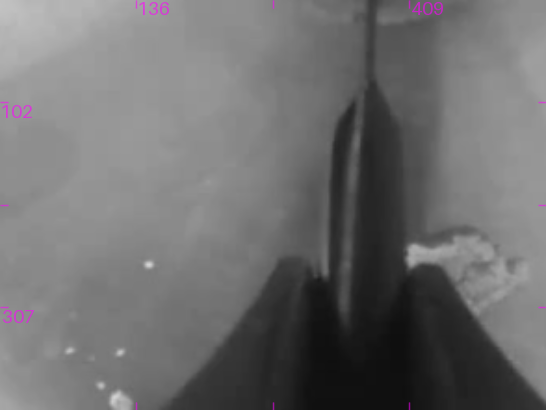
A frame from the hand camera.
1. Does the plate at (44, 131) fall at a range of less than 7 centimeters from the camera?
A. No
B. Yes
A
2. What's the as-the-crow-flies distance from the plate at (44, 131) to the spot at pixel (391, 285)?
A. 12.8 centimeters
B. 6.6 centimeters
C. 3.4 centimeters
B
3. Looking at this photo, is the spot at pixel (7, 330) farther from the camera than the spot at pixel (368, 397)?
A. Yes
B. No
A
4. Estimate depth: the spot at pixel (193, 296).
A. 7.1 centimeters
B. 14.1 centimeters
B
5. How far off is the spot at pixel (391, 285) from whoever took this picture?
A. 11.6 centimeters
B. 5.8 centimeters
A
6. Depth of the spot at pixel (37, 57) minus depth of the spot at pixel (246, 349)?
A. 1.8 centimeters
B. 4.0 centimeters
B
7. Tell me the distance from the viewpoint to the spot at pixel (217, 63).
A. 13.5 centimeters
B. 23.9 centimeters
A
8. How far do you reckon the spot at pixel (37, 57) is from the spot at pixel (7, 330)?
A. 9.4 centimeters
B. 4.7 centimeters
B
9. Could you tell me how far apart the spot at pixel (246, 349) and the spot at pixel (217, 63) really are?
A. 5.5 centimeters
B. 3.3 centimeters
A
